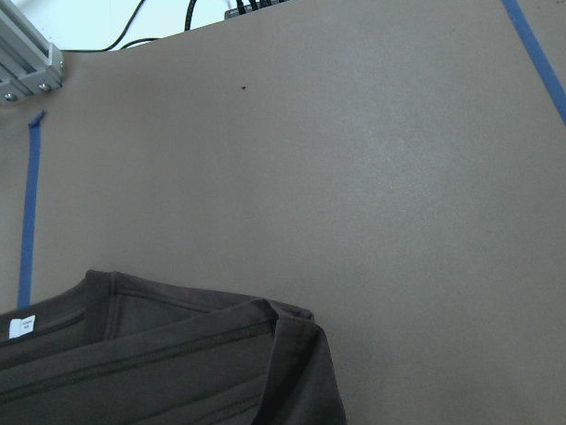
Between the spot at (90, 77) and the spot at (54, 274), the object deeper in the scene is the spot at (90, 77).
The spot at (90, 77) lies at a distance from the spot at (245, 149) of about 0.170 metres.
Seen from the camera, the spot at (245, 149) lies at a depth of 0.326 metres.
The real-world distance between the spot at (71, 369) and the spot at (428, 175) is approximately 0.273 metres.
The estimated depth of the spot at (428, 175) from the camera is 0.292 metres.
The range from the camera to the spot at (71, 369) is 0.286 metres.
